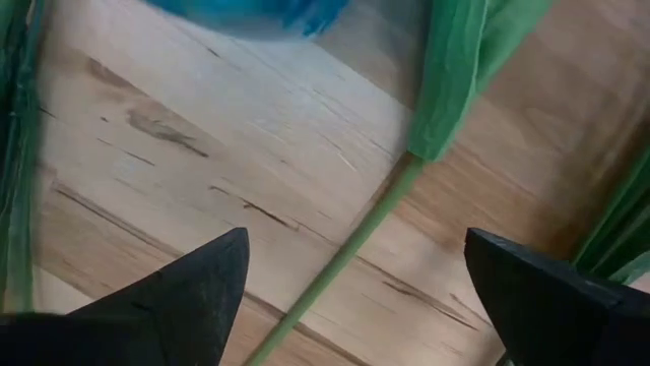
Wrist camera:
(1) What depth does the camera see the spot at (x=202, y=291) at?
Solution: 7.5 centimetres
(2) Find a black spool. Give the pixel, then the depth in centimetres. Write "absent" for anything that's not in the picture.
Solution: absent
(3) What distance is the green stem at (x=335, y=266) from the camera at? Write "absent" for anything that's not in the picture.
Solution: 11.9 centimetres
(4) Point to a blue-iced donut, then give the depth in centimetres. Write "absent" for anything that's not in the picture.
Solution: absent
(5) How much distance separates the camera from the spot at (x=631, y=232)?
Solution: 10.1 centimetres
